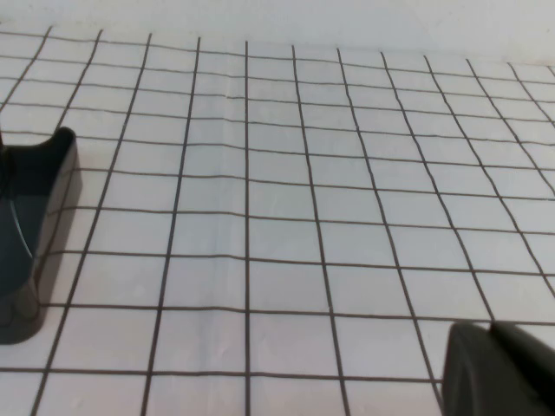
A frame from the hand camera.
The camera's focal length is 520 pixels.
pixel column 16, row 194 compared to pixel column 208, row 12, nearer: Pixel column 16, row 194.
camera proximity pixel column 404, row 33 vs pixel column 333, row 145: Pixel column 333, row 145.
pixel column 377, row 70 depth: 53.1 cm.
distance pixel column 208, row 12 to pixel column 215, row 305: 34.1 cm.
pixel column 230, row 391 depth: 26.2 cm.
